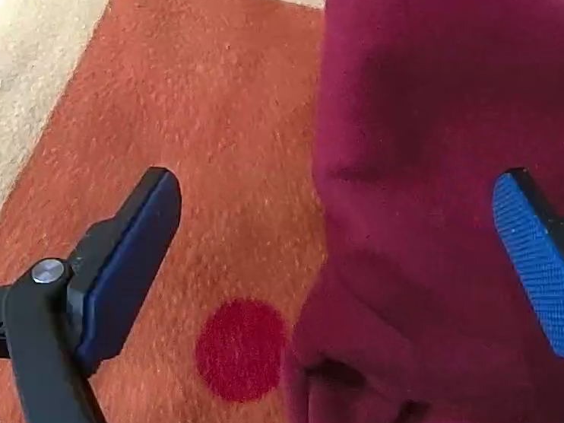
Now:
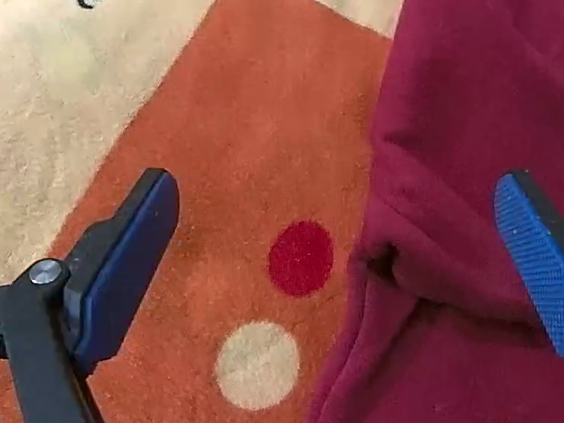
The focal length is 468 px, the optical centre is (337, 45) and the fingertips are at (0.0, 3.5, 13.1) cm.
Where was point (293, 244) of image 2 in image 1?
[229, 333]
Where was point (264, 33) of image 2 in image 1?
[163, 44]
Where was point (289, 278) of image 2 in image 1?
[229, 379]
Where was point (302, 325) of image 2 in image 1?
out of view
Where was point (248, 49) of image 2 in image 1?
[145, 70]
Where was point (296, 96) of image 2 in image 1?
[211, 123]
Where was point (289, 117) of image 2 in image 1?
[205, 155]
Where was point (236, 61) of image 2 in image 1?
[130, 90]
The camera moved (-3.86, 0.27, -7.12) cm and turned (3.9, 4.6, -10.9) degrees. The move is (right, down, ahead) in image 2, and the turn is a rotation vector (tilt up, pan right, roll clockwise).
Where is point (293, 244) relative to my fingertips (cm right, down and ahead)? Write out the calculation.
In image 1: (229, 333)
Lens distortion: too large to triangulate
Estimated depth ≈ 17.7 cm
Right of the camera ≈ -1.8 cm
Down from the camera ≈ 8.1 cm
Offset = (right, down, depth) − fingertips = (-1.8, 8.1, 17.7) − (0.0, 3.5, 13.1) = (-1.8, 4.6, 4.6) cm
Between the fingers? no
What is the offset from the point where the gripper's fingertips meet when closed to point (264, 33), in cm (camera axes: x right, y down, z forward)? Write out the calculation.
In image 1: (163, 44)
Lens distortion: small
Corrected for the turn = (163, 44) rotated by (-3.9, -4.6, 10.9) degrees = (119, 39)
Shift in x = 119 − 264 = -145 px
Pixels from centre = 119 − 337 = -218 px
Depth = (focal length × move right − pixels from centre × move ahead) ÷ shift = (468 × (-3.86) − (-218) × (-7.12)) ÷ (-145) = (-1806.48 − 1552.16) ÷ (-145) = -3358.64 ÷ (-145) = 23.2 cm
Right of the camera = (x − centre x) × depth ÷ focal length = (264 − 337) × 23.2 ÷ 468 = -3.6 cm
Down from the camera = (y − centre y) × depth ÷ focal length = (33 − 45) × 23.2 ÷ 468 = -0.6 cm
Offset = (right, down, depth) − fingertips = (-3.6, -0.6, 23.2) − (0.0, 3.5, 13.1) = (-3.6, -4.1, 10.1) cm
Between the fingers? no
